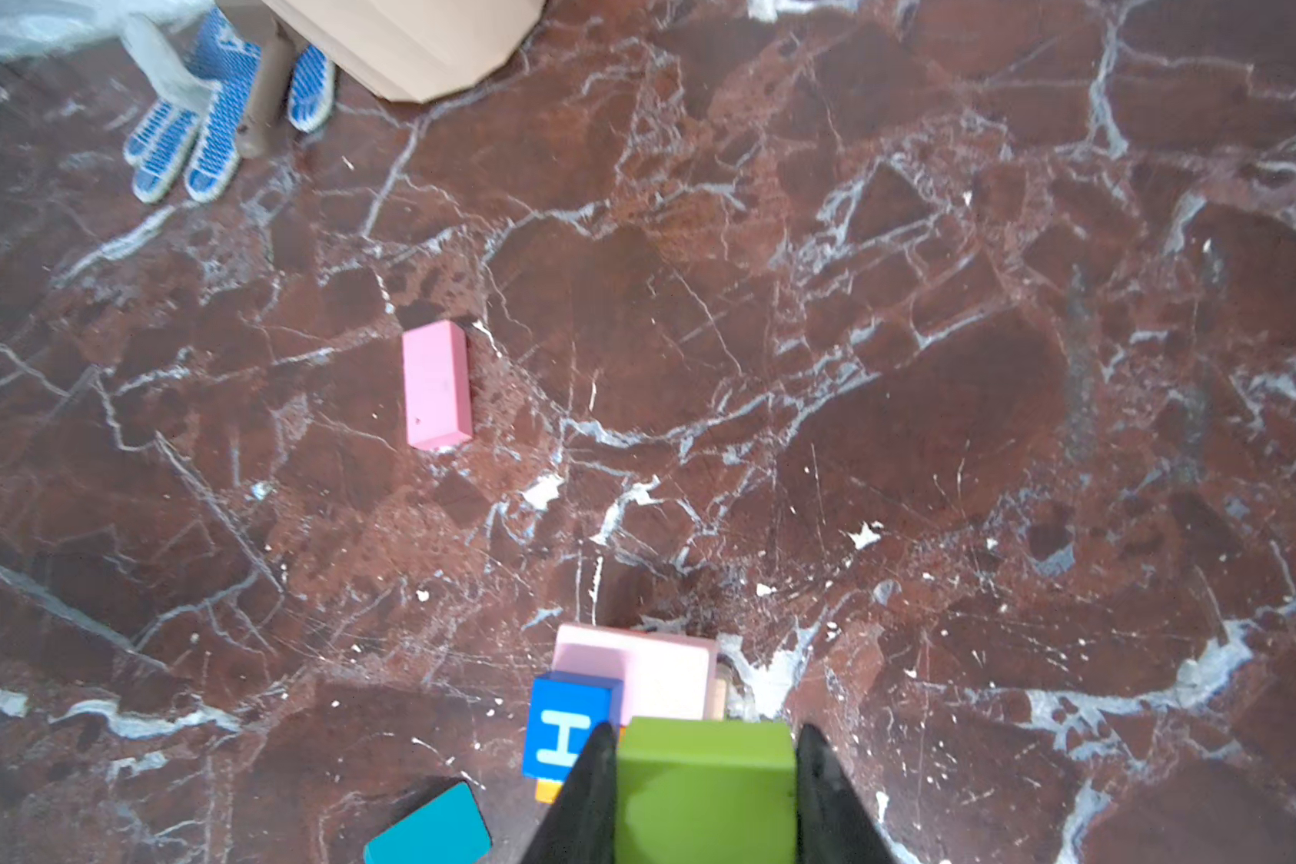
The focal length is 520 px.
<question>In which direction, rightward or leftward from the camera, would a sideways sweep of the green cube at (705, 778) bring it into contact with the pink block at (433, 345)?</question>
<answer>Leftward</answer>
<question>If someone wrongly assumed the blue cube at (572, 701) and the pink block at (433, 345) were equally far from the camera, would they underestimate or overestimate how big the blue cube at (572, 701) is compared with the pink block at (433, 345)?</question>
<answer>Overestimate</answer>
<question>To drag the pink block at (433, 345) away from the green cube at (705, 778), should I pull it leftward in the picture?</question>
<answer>Yes</answer>
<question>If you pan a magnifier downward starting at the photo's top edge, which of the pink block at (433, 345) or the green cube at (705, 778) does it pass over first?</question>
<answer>The pink block</answer>
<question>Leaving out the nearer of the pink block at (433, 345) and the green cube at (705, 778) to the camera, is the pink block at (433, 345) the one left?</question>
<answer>Yes</answer>
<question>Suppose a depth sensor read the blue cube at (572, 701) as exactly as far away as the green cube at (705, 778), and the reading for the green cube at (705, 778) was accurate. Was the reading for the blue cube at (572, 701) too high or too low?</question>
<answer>Too low</answer>
